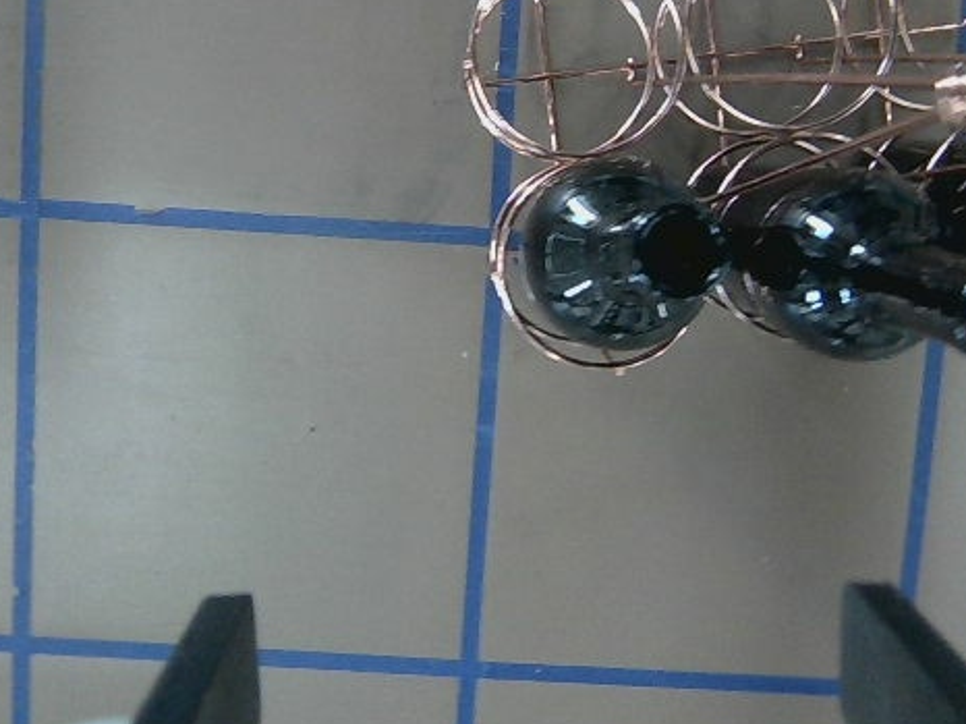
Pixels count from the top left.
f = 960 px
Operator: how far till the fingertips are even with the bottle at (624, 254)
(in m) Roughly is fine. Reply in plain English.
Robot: In the gripper's forward direction, the gap from the tips to the bottle at (624, 254) measures 0.10 m.
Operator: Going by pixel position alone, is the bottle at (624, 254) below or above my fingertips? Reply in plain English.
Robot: The bottle at (624, 254) appears above the fingertips in the shot.
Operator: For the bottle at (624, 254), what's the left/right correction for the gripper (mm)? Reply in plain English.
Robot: Seen from the wrist camera, the bottle at (624, 254) is offset from the fingertips by 29 mm right.
